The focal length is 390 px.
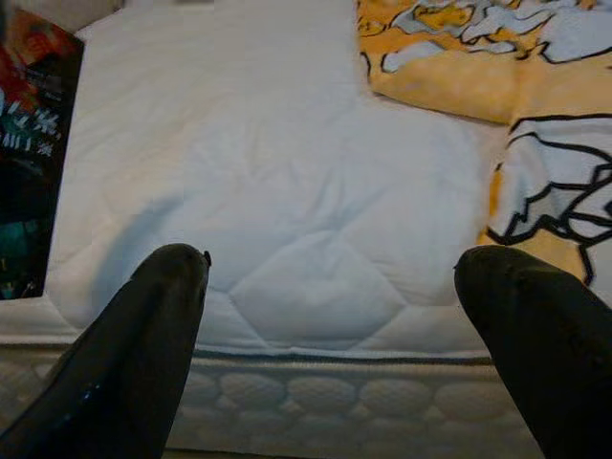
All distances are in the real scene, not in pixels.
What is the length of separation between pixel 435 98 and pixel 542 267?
0.398 metres

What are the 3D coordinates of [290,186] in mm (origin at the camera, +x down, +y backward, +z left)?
(-39, -385, 16)

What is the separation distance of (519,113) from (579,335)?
35.5 cm

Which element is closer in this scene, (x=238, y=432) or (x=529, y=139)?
(x=529, y=139)

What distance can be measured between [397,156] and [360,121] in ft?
0.269

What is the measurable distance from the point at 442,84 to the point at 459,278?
15.29 inches

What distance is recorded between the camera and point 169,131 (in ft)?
1.668

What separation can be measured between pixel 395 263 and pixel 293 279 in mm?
86

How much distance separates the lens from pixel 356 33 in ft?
2.264

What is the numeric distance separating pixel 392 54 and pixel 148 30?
2.124 feet

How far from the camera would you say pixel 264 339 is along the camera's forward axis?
1.073 ft

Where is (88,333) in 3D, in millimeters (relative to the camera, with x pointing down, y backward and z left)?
(18, -66, 37)

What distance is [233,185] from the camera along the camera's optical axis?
0.400m

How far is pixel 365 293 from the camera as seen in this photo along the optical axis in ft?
1.039

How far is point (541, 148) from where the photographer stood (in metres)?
0.324

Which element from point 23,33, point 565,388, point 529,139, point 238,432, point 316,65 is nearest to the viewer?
point 565,388

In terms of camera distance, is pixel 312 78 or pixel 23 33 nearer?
pixel 23 33

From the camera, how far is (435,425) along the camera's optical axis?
0.368 m

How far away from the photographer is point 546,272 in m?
0.076

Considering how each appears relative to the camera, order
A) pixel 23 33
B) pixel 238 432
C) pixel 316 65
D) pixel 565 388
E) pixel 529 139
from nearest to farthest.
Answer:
pixel 565 388 < pixel 23 33 < pixel 529 139 < pixel 238 432 < pixel 316 65

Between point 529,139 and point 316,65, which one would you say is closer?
point 529,139

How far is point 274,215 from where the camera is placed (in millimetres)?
363

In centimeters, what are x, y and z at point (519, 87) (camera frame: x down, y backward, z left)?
(-13.8, -38.4, -21.2)
